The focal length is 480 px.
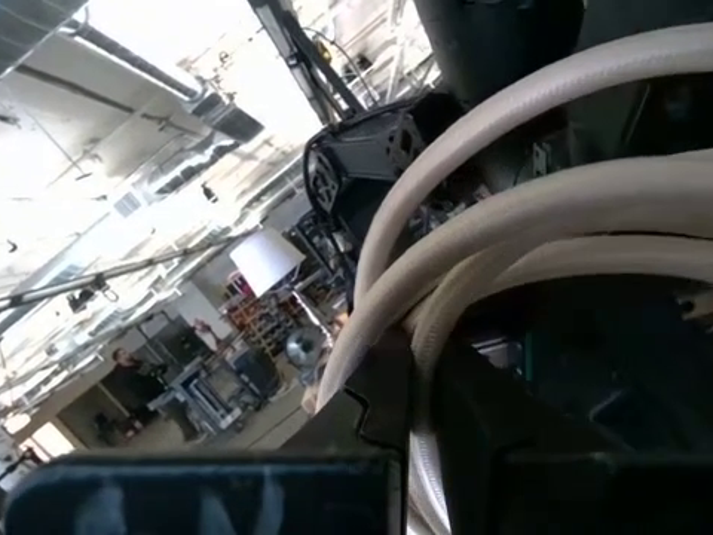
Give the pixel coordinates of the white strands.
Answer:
(605,177)

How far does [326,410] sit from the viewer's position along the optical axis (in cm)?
6.7

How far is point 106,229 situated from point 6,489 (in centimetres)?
237.6

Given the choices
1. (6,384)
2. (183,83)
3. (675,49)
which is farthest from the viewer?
(6,384)

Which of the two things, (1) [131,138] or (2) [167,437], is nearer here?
(1) [131,138]

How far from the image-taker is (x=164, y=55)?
11.175ft

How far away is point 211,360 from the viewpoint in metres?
5.422

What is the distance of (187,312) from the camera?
5401 mm

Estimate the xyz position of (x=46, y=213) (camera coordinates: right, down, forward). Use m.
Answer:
(-2.719, -0.476, 4.373)

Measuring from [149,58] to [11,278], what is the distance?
269.8cm

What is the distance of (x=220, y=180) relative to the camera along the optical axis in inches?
207.18

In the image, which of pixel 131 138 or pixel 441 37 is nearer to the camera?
pixel 441 37

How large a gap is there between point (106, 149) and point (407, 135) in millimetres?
4712

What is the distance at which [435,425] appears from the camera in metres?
0.090

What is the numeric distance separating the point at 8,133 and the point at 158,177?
157.0cm

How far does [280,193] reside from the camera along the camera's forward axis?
5318 millimetres

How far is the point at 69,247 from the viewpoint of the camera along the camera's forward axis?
4.855 m

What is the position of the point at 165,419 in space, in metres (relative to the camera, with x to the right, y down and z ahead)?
(-2.034, 1.631, 5.235)
